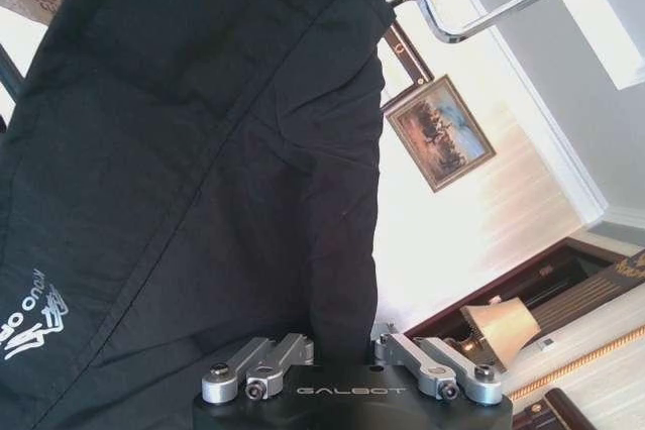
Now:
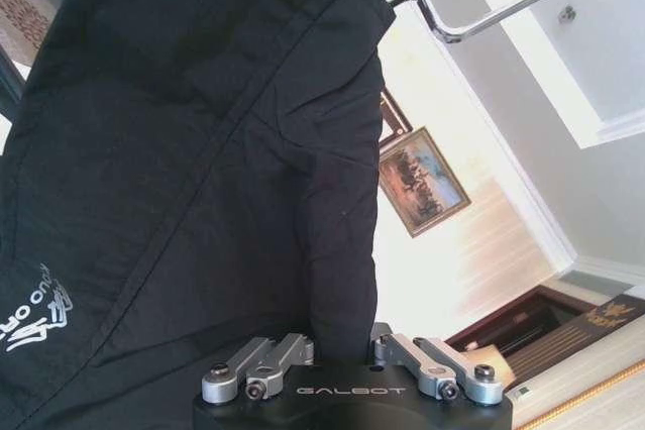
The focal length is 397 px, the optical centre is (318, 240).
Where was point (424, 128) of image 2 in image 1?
[446, 77]
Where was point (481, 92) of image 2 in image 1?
[508, 33]
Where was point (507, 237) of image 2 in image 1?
[533, 189]
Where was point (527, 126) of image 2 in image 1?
[558, 68]
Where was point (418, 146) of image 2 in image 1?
[440, 96]
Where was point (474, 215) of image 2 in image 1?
[499, 167]
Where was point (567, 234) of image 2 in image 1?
[598, 184]
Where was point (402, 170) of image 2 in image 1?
[423, 122]
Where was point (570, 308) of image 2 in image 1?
[599, 259]
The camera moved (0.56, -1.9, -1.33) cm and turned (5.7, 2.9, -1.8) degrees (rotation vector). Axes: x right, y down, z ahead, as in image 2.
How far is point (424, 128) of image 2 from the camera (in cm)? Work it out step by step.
In image 1: (446, 77)
Lens distortion: small
Corrected for the turn = (446, 77) rotated by (-5.7, -2.9, 1.8) degrees = (424, 127)
Shift in y = 127 − 128 = -1 px, too small to triangulate
Estimated depth ≈ 356.6 cm
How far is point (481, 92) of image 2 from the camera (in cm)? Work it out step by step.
In image 1: (508, 33)
Lens distortion: small
Corrected for the turn = (508, 33) rotated by (-5.7, -2.9, 1.8) degrees = (482, 90)
Shift in y = 90 − 92 = -2 px, too small to triangulate
Estimated depth ≈ 334.9 cm
